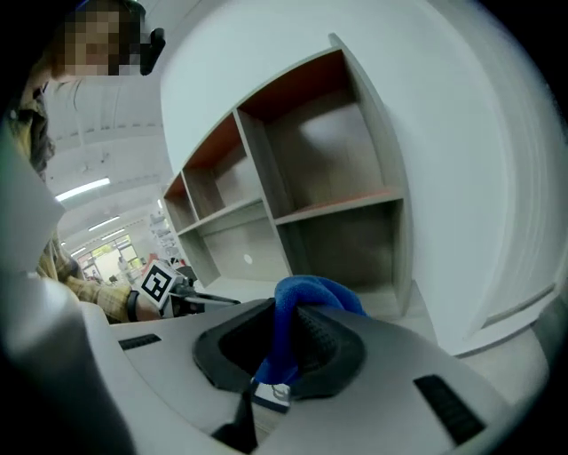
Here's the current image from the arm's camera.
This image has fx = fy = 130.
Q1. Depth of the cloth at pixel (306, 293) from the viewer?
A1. 9.3 centimeters

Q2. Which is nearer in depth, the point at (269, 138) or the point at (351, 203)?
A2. the point at (351, 203)

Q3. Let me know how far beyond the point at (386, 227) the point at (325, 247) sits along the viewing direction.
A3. 9.6 centimeters

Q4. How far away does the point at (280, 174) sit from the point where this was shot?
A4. 35.1 centimeters

